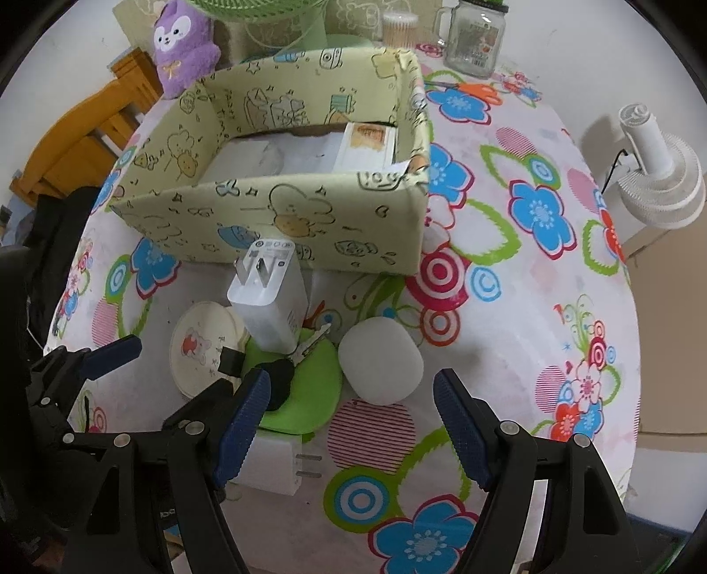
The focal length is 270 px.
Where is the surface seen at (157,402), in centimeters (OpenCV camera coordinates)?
(-16.6, 8.6, 17.8)

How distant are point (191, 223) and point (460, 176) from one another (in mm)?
217

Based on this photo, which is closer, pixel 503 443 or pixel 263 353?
pixel 503 443

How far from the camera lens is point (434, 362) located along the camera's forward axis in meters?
0.17

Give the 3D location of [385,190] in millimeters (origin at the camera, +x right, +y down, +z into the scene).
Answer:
(14, -44, 100)

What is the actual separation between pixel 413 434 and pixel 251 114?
0.30 m

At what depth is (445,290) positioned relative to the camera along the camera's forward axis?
18.6 cm

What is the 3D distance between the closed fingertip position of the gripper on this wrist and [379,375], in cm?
3.5

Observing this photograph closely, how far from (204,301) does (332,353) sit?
104mm

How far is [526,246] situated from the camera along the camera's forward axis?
0.623ft

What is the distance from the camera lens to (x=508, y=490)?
0.05 metres

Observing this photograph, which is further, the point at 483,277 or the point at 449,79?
the point at 449,79

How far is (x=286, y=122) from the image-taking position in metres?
0.21

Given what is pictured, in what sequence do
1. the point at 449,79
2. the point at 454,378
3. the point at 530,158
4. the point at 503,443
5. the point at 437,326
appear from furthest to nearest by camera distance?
the point at 449,79 → the point at 530,158 → the point at 437,326 → the point at 454,378 → the point at 503,443

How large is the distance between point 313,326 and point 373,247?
73 mm

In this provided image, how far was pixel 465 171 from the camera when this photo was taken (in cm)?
21.3

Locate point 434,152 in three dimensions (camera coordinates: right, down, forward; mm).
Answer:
(79, -143, 221)

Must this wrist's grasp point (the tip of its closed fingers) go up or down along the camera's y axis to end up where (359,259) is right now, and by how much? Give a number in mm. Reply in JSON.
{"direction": "up", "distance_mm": 62}

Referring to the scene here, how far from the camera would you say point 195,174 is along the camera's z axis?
191 mm

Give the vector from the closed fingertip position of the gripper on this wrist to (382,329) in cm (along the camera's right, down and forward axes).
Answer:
(1.8, -2.0, 3.7)

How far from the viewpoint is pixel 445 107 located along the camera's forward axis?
0.24 meters

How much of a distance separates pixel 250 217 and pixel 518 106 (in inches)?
14.84

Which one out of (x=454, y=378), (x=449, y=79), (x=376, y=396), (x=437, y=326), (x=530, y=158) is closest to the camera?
(x=454, y=378)

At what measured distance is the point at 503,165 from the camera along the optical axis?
21.4cm

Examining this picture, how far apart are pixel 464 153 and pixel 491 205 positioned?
64 mm

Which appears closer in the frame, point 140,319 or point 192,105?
point 192,105

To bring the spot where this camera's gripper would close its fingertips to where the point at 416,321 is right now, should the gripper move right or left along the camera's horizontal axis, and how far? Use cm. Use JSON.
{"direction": "right", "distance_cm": 4.4}
